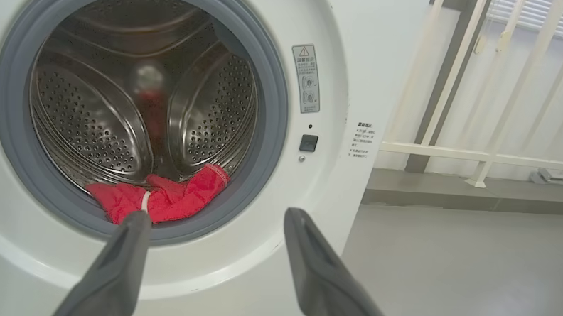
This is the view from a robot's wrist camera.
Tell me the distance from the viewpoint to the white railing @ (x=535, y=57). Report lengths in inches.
64.3 inches
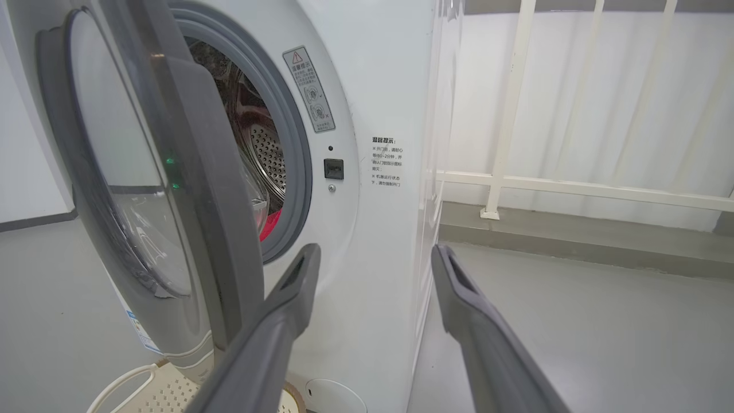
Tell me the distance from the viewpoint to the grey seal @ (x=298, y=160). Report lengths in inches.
12.3 inches
